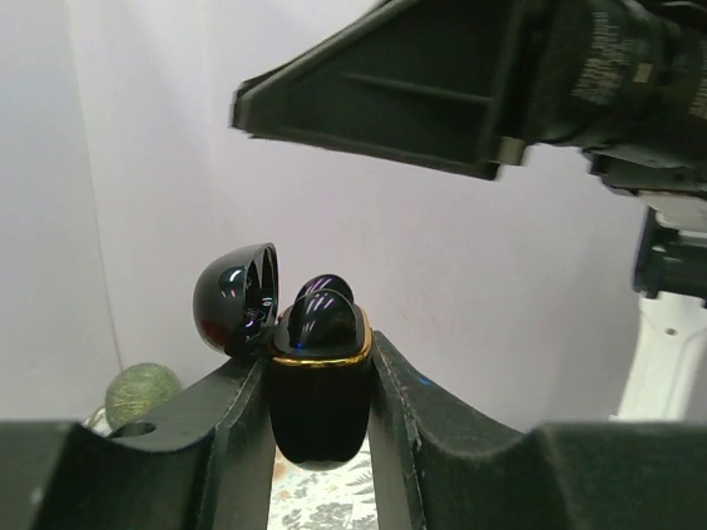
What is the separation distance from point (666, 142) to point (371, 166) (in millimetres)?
501

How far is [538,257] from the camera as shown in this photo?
2.195 ft

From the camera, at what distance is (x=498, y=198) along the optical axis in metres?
0.661

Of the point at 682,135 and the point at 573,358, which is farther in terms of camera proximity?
the point at 573,358

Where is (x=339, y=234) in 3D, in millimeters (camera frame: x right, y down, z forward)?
(-22, -44, 734)

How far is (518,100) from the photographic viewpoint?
0.574 ft

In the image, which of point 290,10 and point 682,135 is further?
point 290,10

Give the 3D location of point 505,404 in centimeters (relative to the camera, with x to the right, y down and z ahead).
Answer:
(22.6, 20.7, 73.7)

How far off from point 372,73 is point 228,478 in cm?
13.4

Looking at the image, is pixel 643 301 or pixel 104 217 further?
pixel 104 217

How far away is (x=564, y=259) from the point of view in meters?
0.662

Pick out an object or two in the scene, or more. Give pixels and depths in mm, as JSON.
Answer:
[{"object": "case", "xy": [319, 394], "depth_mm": 110}]

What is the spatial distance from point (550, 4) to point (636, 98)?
58mm

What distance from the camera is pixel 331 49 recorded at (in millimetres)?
156

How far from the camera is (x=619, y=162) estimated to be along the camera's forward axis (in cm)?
28.1

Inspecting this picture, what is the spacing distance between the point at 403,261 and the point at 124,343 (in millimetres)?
558

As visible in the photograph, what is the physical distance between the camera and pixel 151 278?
0.846m

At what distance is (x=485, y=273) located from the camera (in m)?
0.693
